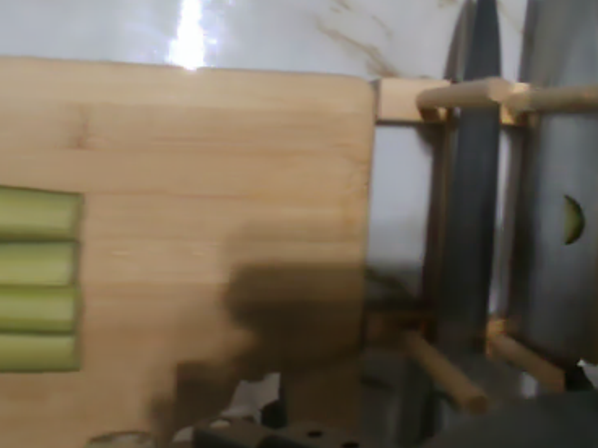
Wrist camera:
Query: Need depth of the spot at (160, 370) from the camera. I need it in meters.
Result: 0.335 m
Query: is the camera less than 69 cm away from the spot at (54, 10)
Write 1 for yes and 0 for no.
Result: 1
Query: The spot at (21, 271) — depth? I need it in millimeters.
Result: 311 mm
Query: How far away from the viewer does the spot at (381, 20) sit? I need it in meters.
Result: 0.353 m
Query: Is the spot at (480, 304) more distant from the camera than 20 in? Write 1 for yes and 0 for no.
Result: 0
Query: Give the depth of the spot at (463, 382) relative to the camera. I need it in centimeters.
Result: 27.3 cm
